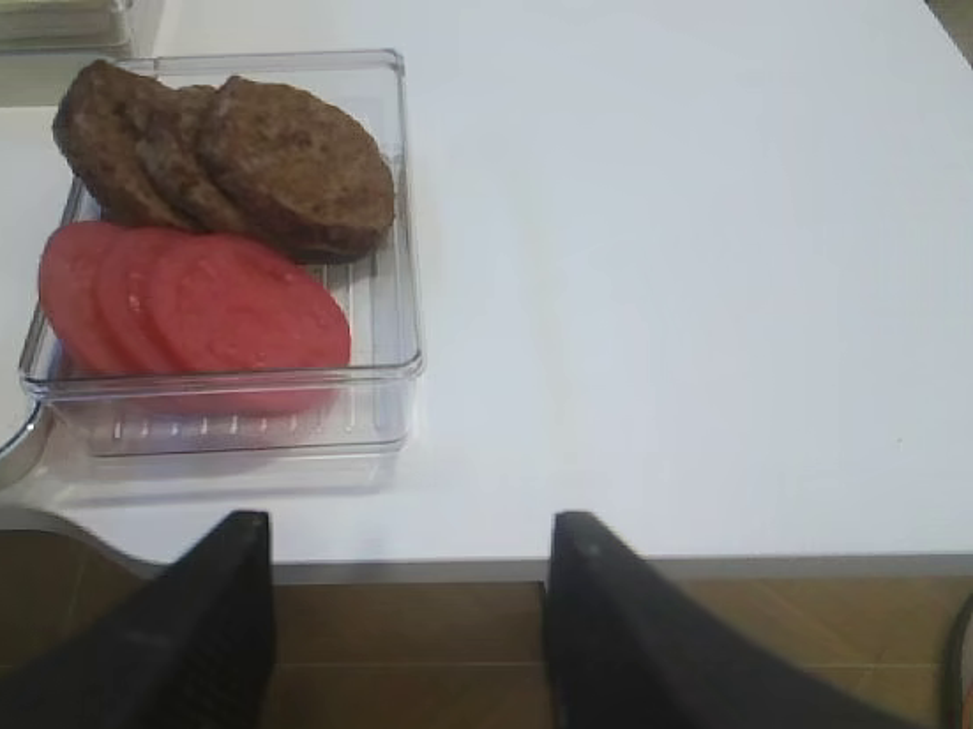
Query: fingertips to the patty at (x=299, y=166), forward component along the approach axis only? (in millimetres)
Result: 268
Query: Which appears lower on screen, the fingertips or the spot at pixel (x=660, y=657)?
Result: the spot at pixel (x=660, y=657)
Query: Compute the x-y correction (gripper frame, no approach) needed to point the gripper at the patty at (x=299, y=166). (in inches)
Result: left: 1.8 / up: 1.0
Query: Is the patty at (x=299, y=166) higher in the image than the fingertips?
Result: yes
